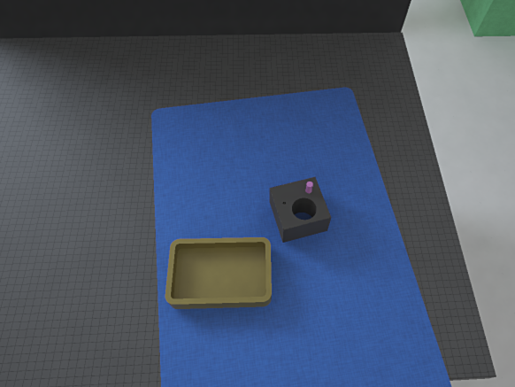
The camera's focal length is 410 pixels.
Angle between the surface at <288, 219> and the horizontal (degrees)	0
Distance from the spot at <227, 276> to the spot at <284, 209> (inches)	6
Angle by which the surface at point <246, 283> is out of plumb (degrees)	90
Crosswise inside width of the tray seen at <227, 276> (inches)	4
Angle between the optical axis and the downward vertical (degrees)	30
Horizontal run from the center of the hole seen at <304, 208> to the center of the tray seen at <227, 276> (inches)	7
